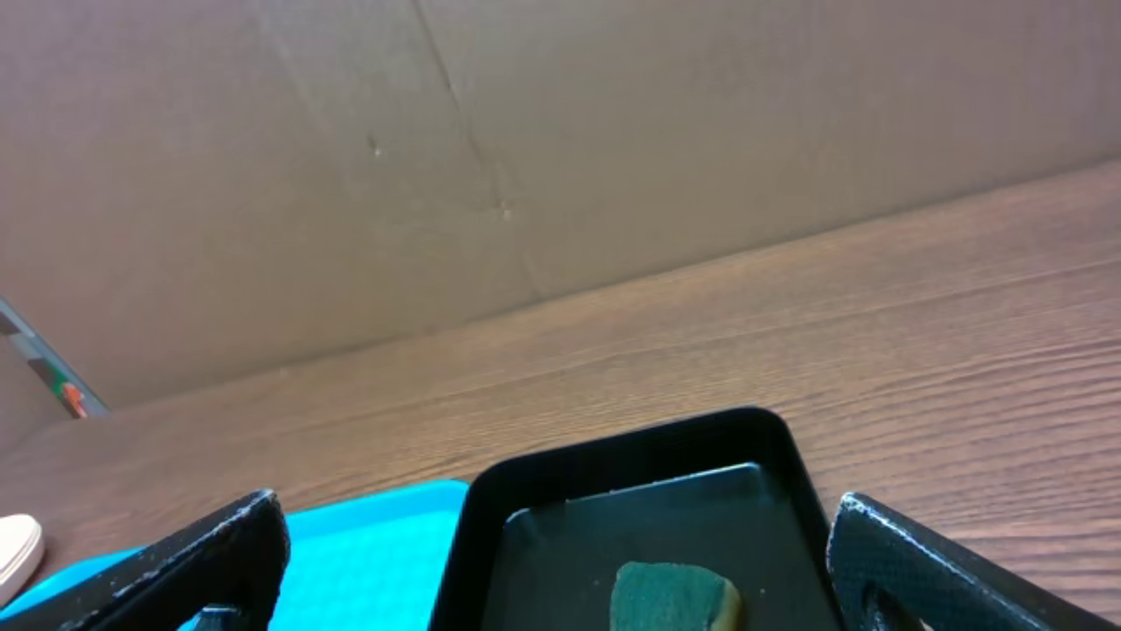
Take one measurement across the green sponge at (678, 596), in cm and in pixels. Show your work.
True span ≈ 5.5 cm
Endpoints: (612, 596), (740, 596)
Span in pixels = 740 − 612 = 128 px
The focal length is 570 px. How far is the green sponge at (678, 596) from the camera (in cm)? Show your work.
Distance = focal length × true span / span in pixels = 570 × 5.5 / 128 = 24.5 cm
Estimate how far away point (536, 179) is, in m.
0.595
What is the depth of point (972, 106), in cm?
51.0
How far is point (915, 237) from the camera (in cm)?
50.8
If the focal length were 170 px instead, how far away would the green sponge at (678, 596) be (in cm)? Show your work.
Distance = focal length × true span / span in pixels = 170 × 5.5 / 128 = 7.3 cm
